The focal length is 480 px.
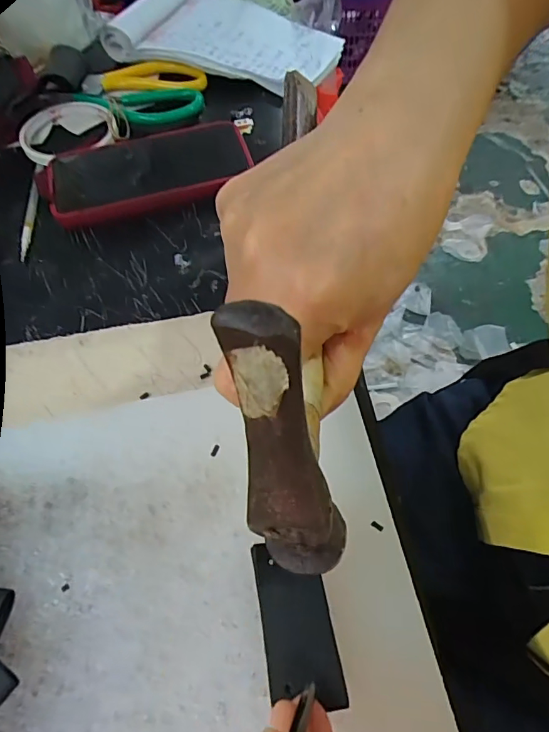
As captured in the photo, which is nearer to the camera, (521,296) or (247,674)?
(247,674)

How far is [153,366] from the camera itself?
0.934 ft

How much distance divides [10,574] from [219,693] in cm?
10.4

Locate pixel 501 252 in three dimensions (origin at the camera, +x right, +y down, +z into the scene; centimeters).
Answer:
(63.7, -31.7, 133.8)

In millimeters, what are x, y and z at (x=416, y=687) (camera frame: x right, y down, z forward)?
(54, 121, 180)

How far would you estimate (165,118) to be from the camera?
17.87 inches

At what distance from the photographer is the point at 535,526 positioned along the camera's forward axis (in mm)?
275

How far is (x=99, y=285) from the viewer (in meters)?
0.357

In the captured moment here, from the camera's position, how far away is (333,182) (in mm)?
158

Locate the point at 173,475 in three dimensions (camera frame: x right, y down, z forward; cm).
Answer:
(-4.8, 5.3, 22.8)

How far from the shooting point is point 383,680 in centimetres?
18.2

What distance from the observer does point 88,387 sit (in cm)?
28.1

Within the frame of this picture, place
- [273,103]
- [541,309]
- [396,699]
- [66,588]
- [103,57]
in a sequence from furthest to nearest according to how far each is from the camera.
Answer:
[541,309], [103,57], [273,103], [66,588], [396,699]

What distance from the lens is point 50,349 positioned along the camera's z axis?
29.5cm

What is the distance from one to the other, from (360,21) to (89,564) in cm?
201.3

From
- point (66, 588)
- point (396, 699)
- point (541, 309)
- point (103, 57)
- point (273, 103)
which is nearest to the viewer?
point (396, 699)

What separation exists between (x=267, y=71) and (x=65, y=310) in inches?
12.93

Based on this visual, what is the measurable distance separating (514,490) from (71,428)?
0.261 metres

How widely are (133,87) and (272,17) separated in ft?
0.606

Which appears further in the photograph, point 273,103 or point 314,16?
point 314,16

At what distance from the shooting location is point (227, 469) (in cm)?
22.7

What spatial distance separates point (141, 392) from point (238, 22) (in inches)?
17.52

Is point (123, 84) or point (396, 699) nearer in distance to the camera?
point (396, 699)
